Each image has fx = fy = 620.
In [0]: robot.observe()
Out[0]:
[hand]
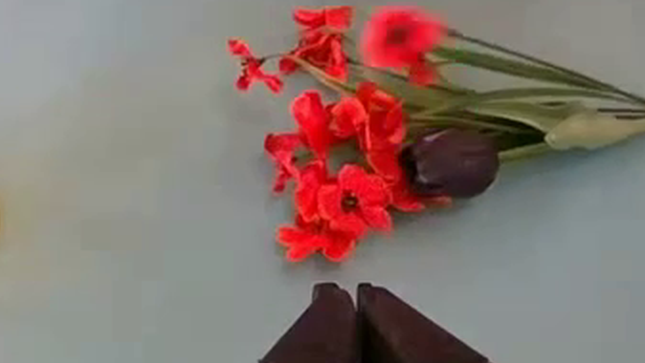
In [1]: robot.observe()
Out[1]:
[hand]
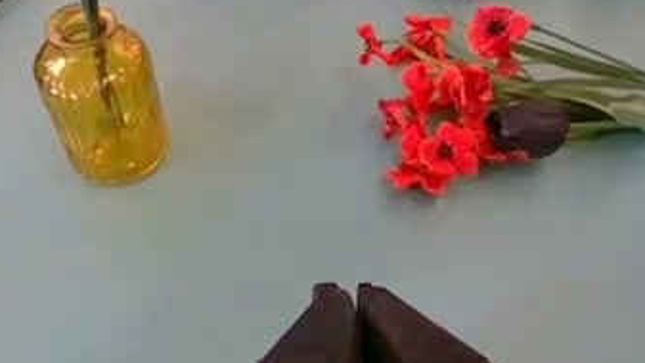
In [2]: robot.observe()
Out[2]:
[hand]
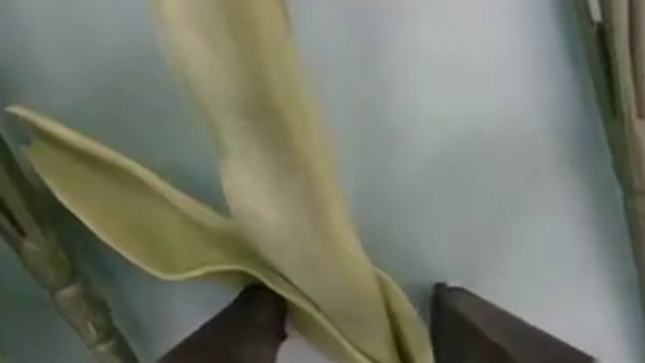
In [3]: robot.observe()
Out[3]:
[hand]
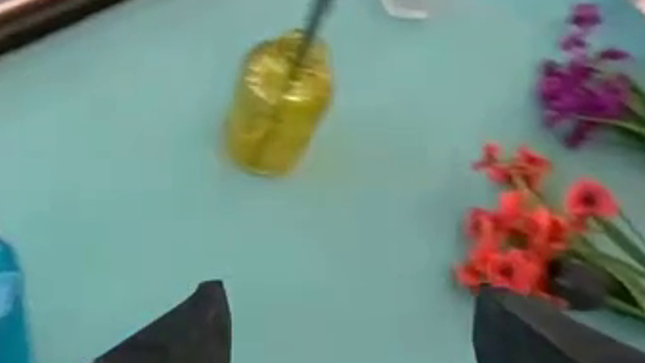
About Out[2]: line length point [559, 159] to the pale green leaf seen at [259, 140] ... 52mm
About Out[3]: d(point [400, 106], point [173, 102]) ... 189mm
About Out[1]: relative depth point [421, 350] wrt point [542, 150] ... -290mm
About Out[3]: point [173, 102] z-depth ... 446mm
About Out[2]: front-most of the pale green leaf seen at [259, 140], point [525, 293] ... The pale green leaf seen at [259, 140]
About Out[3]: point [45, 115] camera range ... 406mm
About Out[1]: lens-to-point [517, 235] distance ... 359mm
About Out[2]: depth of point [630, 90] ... 99mm
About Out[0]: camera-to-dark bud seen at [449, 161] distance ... 289mm
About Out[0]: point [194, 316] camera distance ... 280mm
